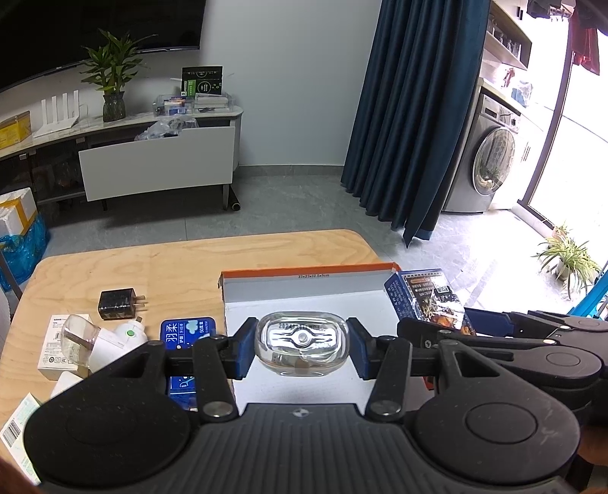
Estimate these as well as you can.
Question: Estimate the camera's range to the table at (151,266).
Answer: It's about 35.9 centimetres away.

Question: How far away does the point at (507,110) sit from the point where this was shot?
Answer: The camera is 123.8 centimetres from the point at (507,110).

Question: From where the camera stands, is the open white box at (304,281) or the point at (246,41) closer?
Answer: Closer: the open white box at (304,281)

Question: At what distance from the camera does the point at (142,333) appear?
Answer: Roughly 24.0 centimetres.

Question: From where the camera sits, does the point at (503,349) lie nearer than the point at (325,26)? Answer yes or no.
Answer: yes

